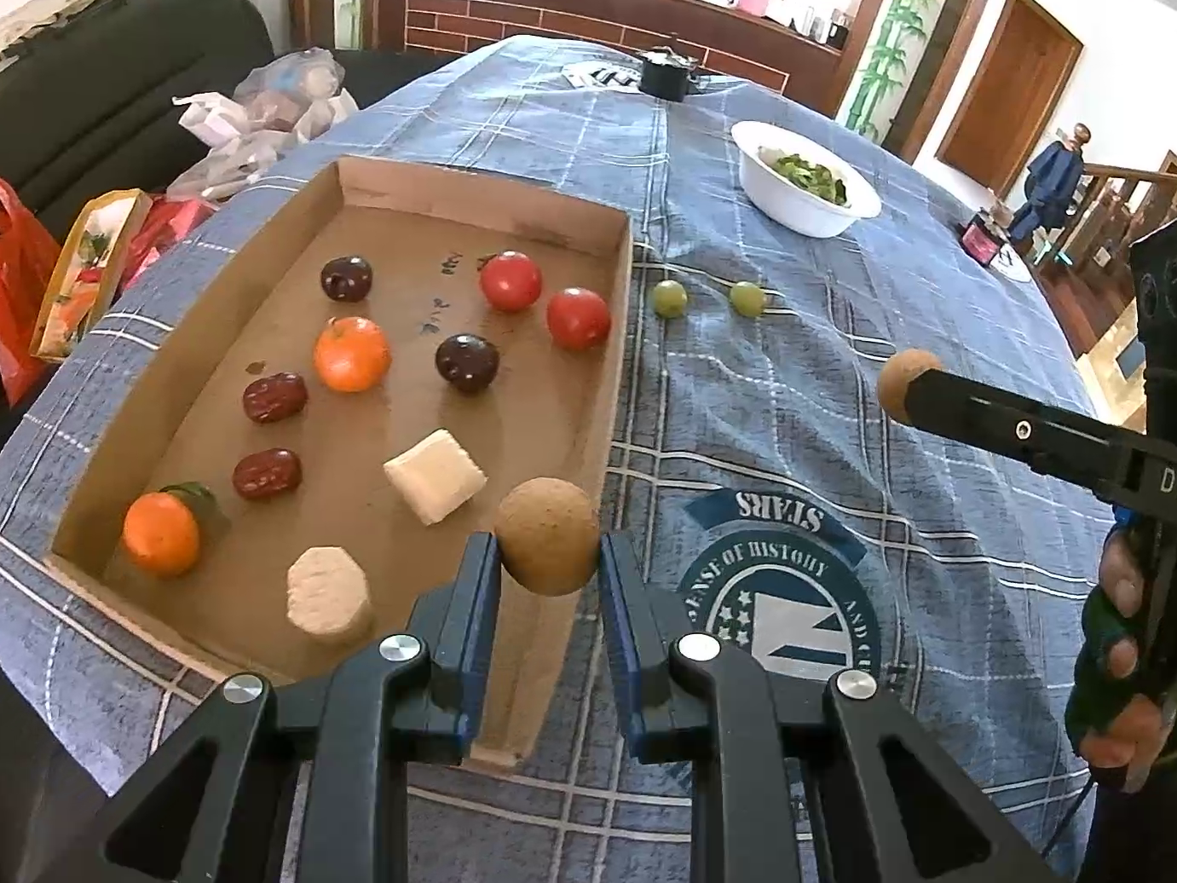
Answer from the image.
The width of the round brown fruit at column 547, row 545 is 2 centimetres.
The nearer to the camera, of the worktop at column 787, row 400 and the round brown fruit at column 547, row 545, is the round brown fruit.
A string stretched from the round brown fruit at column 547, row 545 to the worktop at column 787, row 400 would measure 22 centimetres.
